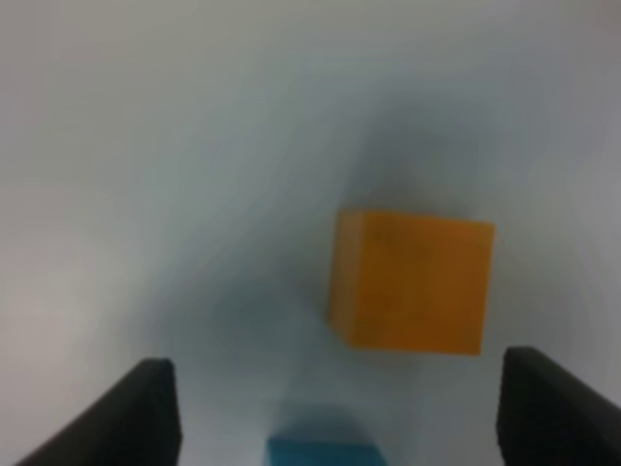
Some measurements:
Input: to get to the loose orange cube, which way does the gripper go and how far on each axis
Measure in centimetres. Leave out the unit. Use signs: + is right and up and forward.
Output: (2.4, 0.2, 4.3)
